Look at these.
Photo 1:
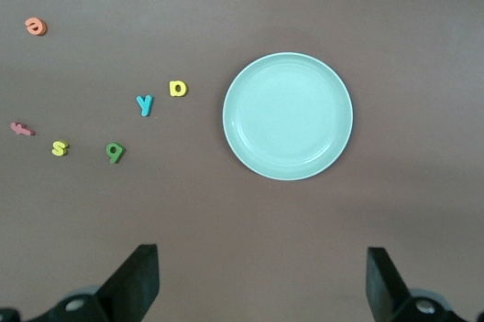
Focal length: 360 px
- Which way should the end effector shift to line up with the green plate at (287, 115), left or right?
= right
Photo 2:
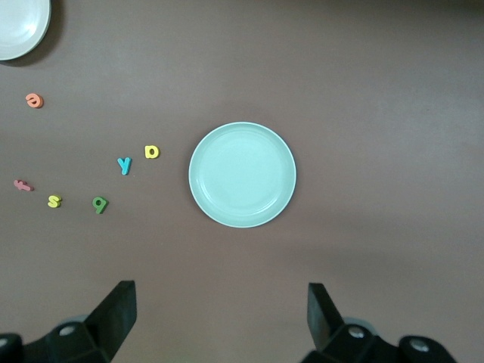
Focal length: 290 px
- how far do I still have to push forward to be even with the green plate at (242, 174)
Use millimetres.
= 403
